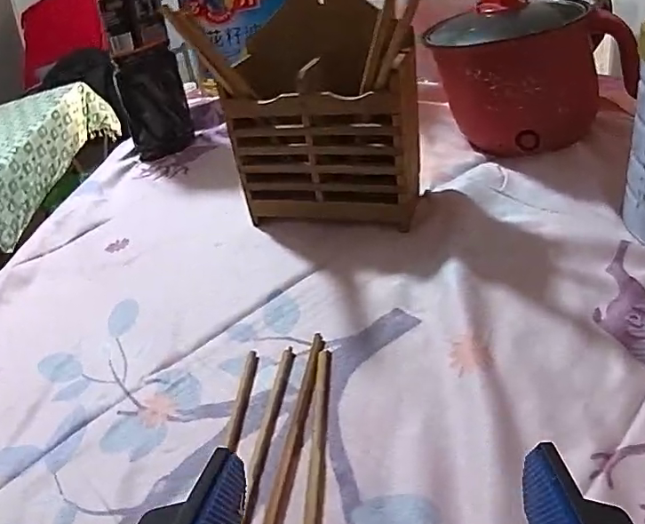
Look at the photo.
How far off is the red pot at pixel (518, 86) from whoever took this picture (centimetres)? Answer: 44.9 centimetres.
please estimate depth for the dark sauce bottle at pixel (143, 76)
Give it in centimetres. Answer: 59.7 centimetres.
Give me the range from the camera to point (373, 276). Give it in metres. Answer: 0.402 metres.
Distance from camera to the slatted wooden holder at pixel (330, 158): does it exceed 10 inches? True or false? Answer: True.
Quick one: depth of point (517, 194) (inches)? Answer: 18.1 inches.
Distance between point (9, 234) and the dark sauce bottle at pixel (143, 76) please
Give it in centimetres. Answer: 127.4 centimetres.
